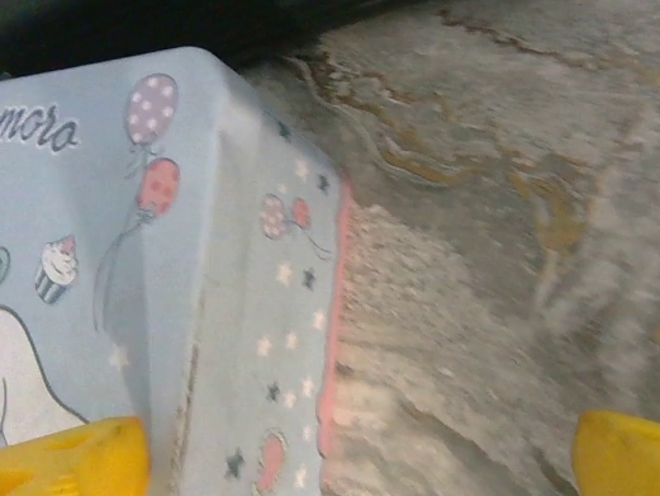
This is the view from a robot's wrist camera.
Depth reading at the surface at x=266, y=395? That's 12.6 cm.
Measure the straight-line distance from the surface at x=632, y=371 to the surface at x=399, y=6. Roughly 13.5 cm in a straight line.
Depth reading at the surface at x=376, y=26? The surface at x=376, y=26 sits about 18.1 cm away.
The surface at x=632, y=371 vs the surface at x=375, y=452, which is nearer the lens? That would be the surface at x=632, y=371.
